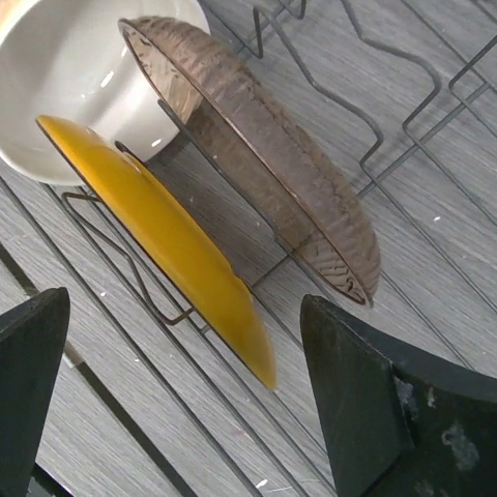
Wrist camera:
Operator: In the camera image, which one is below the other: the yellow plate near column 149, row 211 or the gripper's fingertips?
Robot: the gripper's fingertips
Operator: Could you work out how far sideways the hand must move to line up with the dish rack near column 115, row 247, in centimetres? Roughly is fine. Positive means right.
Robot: -5
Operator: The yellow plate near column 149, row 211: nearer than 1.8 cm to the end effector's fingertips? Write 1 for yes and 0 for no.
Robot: 0
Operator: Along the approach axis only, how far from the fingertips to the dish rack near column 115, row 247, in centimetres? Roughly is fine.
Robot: 11
